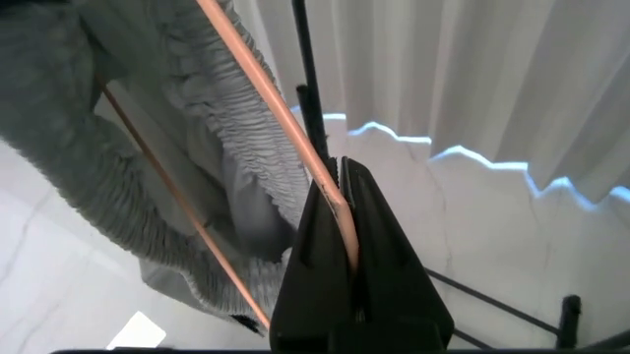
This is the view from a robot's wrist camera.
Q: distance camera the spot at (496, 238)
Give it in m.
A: 1.138 meters
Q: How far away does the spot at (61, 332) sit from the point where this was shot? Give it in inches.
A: 46.1 inches
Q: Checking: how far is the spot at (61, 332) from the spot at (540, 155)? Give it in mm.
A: 1899 millimeters
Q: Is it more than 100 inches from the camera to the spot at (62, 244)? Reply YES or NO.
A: NO
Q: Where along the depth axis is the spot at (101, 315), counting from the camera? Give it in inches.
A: 46.9 inches
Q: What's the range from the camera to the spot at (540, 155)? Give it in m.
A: 1.165 meters
